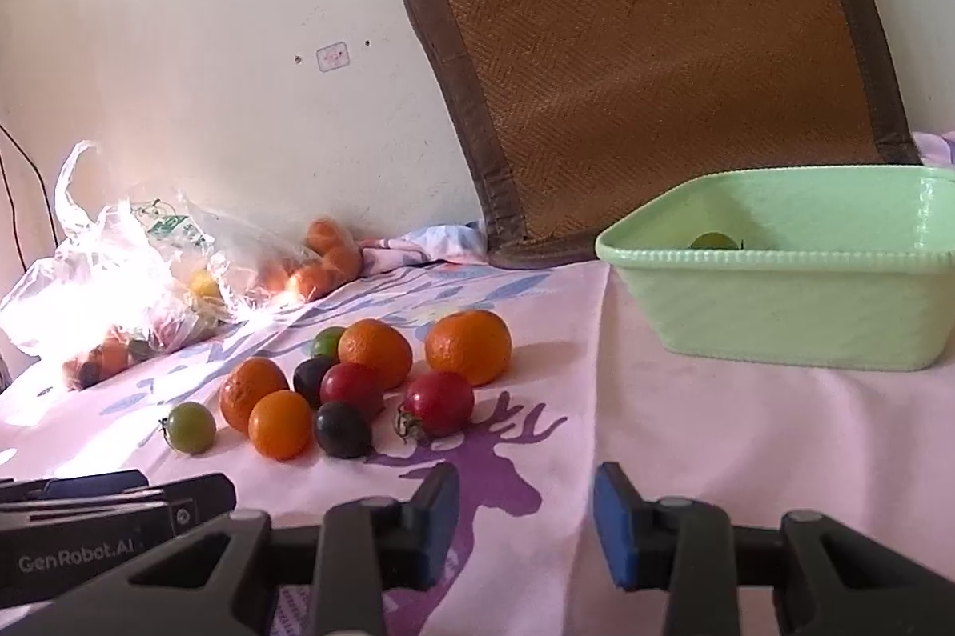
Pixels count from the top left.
1. Determine whether the red tomato seen at (437, 405) is narrower than 6.9 centimetres.
Yep
2. Is it the light green basket or the orange tomato seen at (258, 376) that's farther from the camera?
The orange tomato
